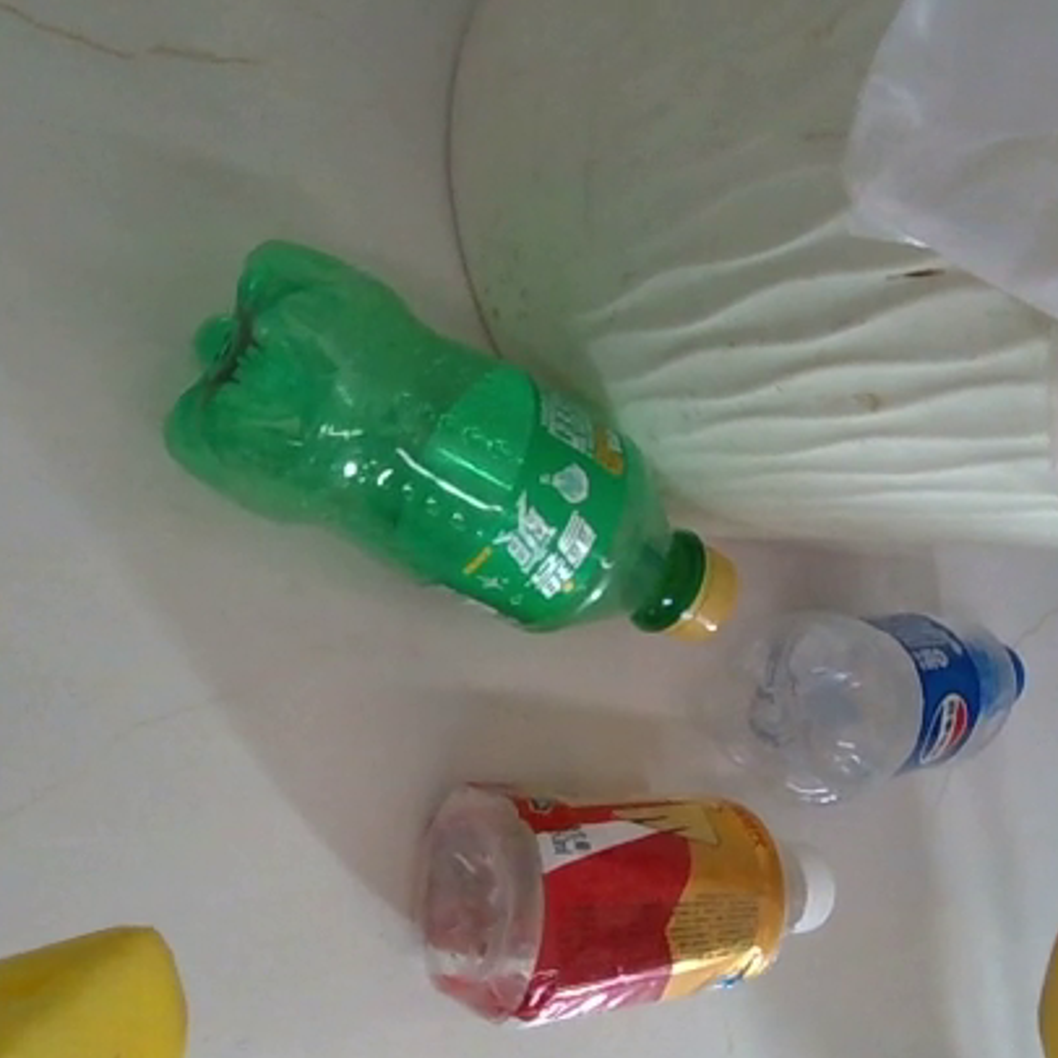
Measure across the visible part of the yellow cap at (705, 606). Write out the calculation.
Real size ≈ 2.6 cm
Endpoints: (691, 638), (729, 558)
Size in pixels = √((729 - 691)² + (638 - 558)²) = 89 px
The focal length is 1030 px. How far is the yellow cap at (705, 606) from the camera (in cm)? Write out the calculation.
Distance from the camera = focal length · real size / size in pixels = 1030 · 2.6 / 89 = 30.1 cm
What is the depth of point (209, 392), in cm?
22.2
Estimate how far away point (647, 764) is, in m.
0.342
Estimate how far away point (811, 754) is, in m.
0.312
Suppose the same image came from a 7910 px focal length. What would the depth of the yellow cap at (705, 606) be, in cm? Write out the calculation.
Distance from the camera = focal length · real size / size in pixels = 7910 · 2.6 / 89 = 231.1 cm
